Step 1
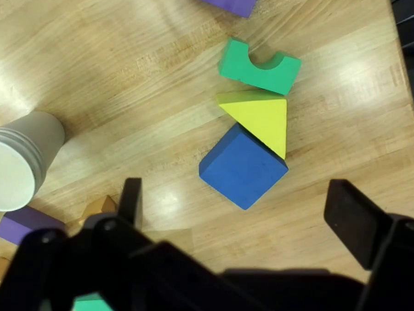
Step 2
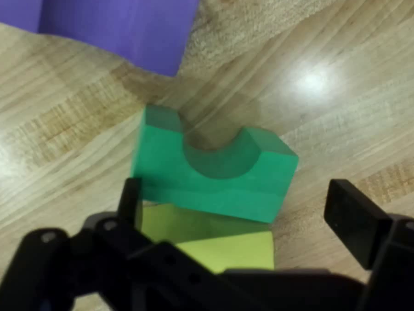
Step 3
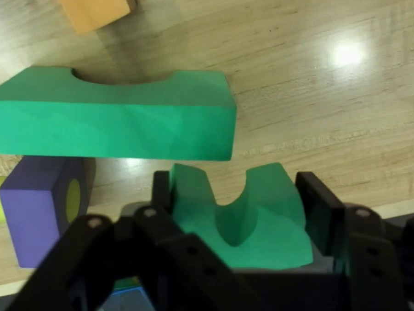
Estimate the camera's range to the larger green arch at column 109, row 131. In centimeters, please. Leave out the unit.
20.1

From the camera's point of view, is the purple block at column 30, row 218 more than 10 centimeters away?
Yep.

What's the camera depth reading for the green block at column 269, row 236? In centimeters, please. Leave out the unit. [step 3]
15.1

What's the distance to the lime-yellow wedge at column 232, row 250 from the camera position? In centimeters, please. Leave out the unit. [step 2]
17.5

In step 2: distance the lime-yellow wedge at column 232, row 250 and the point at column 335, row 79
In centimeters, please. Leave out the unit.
10.5

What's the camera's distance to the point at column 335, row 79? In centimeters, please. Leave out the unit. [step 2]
18.7

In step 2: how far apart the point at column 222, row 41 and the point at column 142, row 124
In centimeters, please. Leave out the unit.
5.8

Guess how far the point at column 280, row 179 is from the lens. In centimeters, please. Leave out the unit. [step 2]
16.2

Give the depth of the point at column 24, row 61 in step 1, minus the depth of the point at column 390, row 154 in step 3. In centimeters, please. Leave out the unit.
5.9

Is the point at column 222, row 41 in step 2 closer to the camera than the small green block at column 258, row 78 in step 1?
Yep.

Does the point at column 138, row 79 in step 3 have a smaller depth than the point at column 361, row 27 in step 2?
Nope.

